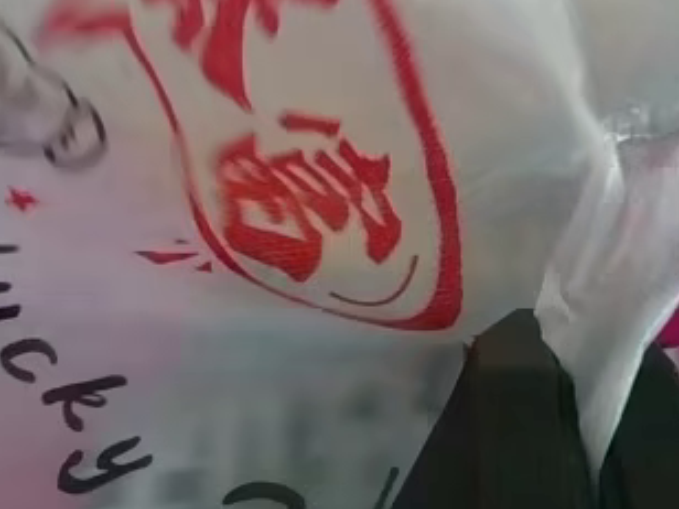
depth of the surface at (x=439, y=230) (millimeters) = 100
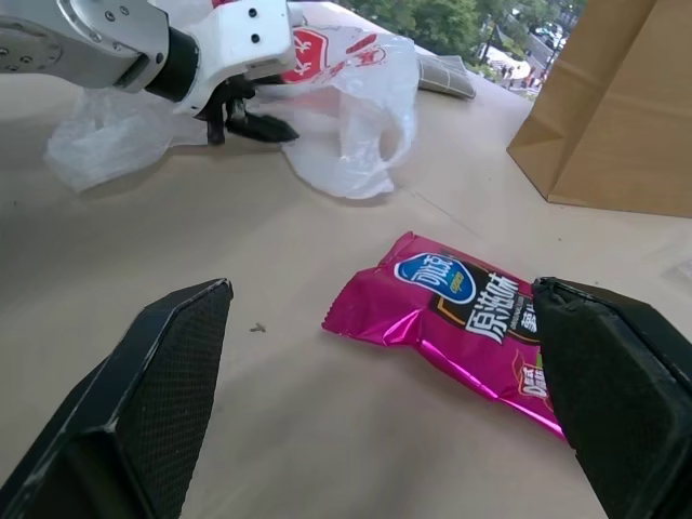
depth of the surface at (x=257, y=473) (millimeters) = 169
